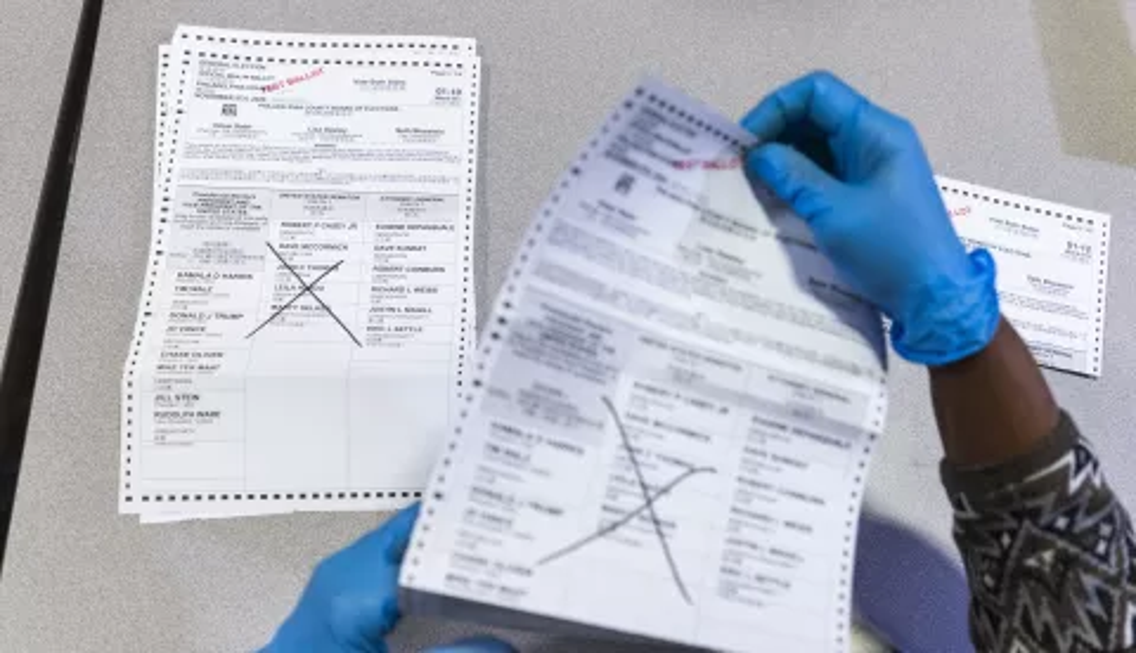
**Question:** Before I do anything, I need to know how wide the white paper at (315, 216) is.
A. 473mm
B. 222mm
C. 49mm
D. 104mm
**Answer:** B

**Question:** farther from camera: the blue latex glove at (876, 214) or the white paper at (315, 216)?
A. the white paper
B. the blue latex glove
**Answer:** A

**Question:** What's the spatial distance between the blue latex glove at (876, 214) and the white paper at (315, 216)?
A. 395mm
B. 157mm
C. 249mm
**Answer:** A

